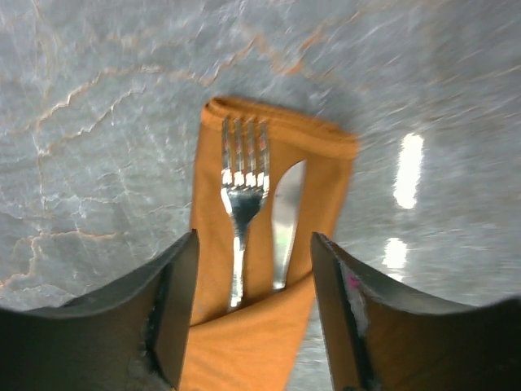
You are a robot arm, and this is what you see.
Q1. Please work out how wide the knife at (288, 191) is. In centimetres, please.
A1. About 1.4 cm.

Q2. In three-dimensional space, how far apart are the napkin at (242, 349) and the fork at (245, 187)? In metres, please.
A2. 0.113 m

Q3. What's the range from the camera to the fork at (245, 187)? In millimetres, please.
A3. I'd estimate 176 mm.

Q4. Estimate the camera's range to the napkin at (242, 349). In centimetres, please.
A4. Maybe 21.1 cm.

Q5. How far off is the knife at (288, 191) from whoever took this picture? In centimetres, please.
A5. Estimated at 17.6 cm.

